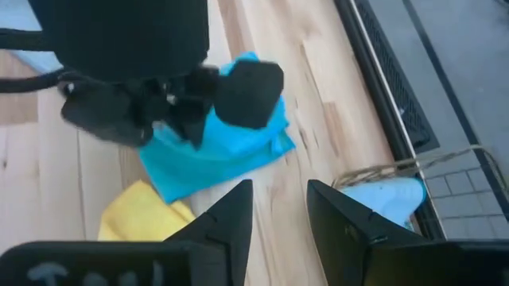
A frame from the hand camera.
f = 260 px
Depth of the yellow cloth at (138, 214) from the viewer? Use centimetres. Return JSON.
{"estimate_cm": 30.3}
